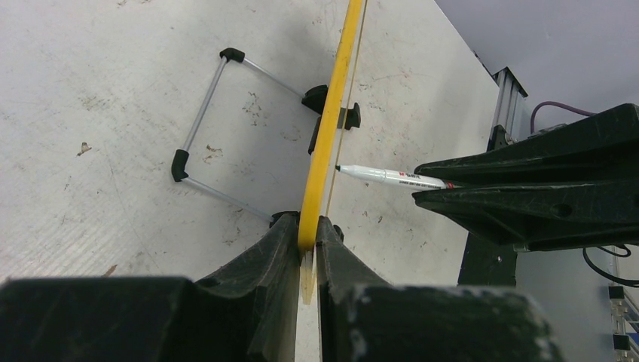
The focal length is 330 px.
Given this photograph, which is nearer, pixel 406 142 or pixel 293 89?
pixel 293 89

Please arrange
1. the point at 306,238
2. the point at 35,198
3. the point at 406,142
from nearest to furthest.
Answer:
1. the point at 306,238
2. the point at 35,198
3. the point at 406,142

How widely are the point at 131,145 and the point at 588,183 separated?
12.14 inches

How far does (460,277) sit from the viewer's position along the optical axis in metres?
0.449

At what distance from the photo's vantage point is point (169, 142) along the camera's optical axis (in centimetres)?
27.5

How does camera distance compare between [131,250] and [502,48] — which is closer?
[131,250]

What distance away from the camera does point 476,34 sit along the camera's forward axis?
732 mm

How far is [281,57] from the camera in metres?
0.372

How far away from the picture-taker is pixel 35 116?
8.89 inches

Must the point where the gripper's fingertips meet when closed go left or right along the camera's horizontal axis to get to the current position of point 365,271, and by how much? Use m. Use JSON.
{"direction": "right", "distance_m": 0.018}

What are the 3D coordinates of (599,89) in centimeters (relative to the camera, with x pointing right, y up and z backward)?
(61.3, 20.8, -70.0)

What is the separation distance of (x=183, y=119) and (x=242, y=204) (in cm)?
9.1

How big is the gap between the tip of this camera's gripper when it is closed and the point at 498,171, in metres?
0.133

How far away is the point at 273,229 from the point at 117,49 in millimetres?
251

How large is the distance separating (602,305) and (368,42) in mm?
769

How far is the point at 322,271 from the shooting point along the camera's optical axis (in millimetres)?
84

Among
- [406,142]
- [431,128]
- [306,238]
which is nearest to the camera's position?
[306,238]

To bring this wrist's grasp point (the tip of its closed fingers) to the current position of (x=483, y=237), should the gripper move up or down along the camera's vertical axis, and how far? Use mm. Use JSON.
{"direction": "down", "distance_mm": 21}

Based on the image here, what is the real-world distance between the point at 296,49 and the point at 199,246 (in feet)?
0.839

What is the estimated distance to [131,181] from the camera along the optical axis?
0.819 feet

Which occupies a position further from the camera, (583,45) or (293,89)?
(583,45)

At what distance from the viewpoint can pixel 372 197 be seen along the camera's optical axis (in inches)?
15.52

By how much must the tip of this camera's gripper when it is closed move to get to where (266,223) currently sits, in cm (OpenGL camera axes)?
(-4.3, -1.9, -15.5)

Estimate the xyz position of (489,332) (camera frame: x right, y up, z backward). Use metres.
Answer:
(0.016, -0.014, -0.031)

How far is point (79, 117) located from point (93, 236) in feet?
0.296

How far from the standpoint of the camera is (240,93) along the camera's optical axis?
12.83 inches

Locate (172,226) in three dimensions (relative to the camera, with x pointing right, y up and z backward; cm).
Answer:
(-11.5, -3.3, -25.7)
